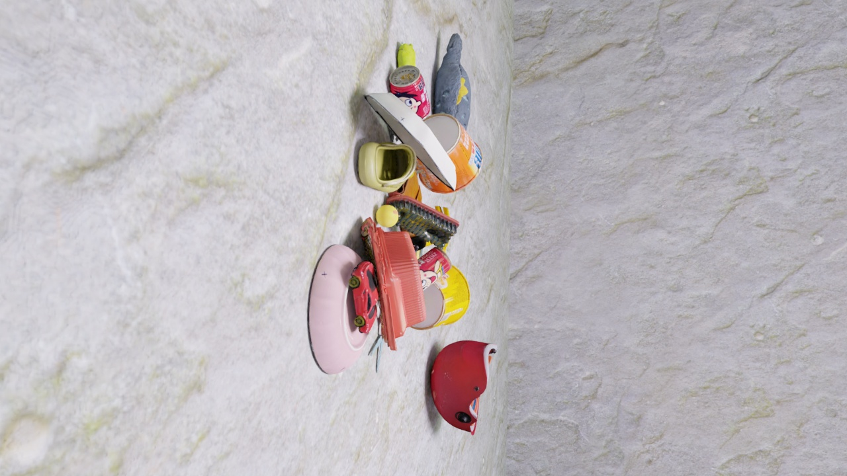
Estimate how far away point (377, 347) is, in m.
1.102
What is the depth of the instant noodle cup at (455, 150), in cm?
129.5
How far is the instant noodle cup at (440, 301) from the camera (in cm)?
122.1
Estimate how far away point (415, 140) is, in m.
1.044
